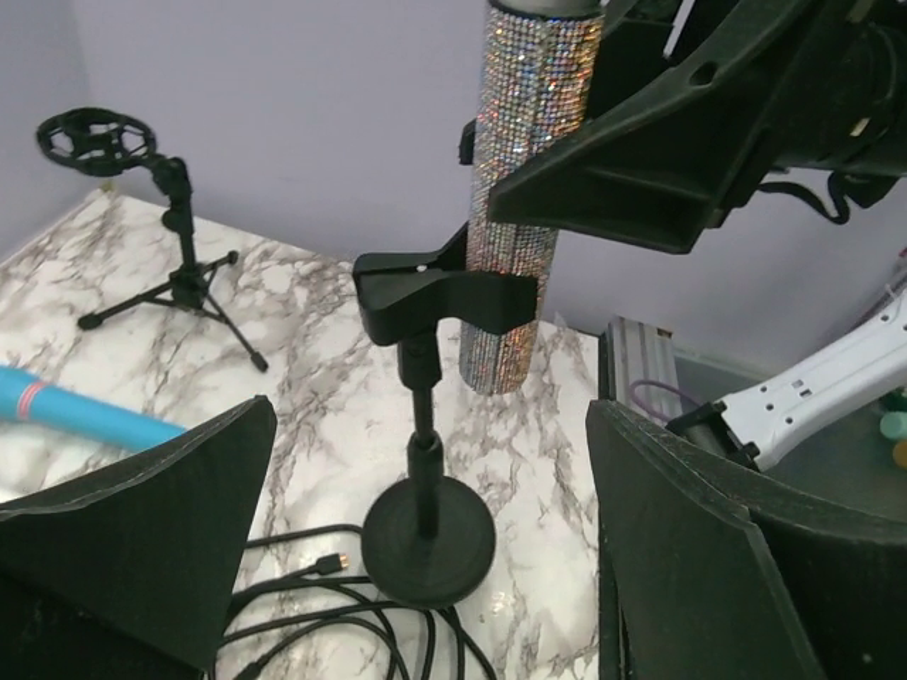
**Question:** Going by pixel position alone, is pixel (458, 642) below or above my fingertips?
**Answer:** In the image, pixel (458, 642) is below the fingertips.

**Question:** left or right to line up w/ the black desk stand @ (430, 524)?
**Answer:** Looks like left.

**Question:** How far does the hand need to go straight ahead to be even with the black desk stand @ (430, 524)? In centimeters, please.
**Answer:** 8.6 cm from the fingertips.

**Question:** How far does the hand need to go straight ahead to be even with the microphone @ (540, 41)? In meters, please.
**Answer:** Estimated 0.104 m.

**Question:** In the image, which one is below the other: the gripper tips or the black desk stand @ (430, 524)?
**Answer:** The black desk stand @ (430, 524) appears below the gripper tips in the image.

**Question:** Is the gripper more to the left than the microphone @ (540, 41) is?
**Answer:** Yes

